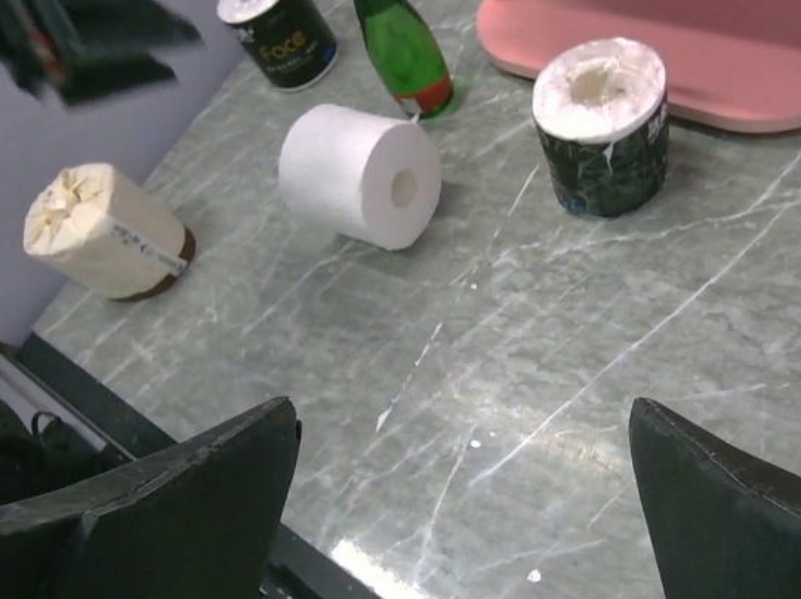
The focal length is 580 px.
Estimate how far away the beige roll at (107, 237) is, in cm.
60.1
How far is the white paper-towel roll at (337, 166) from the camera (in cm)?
51.2
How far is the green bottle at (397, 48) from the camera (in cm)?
55.4
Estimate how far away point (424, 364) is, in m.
0.50
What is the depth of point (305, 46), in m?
0.68
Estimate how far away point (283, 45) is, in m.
0.67
